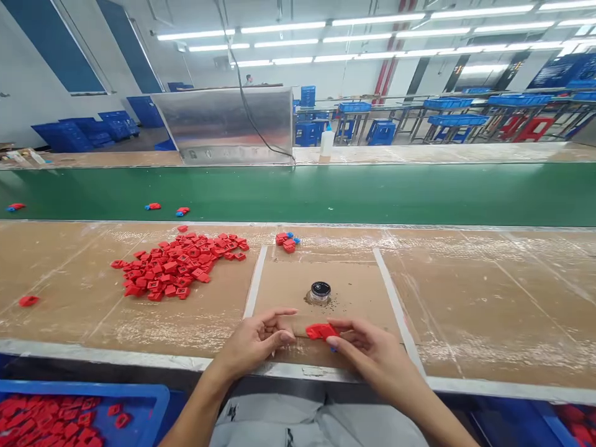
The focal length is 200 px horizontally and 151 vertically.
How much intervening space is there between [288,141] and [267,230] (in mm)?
677

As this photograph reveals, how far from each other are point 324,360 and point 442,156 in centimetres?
135.1

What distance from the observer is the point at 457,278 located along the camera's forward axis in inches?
17.66

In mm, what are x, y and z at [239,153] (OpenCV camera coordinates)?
(-307, -475, 1000)

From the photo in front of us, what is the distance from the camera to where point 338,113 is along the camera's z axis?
339.6 cm

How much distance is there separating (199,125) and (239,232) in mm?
790

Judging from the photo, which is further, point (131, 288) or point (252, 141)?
point (252, 141)

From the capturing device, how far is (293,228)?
0.568 meters

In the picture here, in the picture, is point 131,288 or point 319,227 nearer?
point 131,288

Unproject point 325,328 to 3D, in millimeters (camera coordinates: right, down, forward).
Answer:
(38, 203, 288)

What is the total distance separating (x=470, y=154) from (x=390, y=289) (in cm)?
125.1

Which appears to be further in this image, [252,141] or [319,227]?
[252,141]

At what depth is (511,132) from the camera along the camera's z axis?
435.0 centimetres

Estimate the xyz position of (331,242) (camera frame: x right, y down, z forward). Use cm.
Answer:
(8.2, 6.5, 51.9)

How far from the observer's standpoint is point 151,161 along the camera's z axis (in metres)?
1.128

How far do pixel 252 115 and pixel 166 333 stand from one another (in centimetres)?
102.9

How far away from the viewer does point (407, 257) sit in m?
0.489

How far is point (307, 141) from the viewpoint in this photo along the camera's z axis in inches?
142.97

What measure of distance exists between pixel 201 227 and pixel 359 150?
1.152m

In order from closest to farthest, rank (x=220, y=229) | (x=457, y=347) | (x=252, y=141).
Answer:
1. (x=457, y=347)
2. (x=220, y=229)
3. (x=252, y=141)

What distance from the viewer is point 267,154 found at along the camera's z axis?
1.005m

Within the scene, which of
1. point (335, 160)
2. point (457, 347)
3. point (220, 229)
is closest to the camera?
point (457, 347)

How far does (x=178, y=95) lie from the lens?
804 millimetres
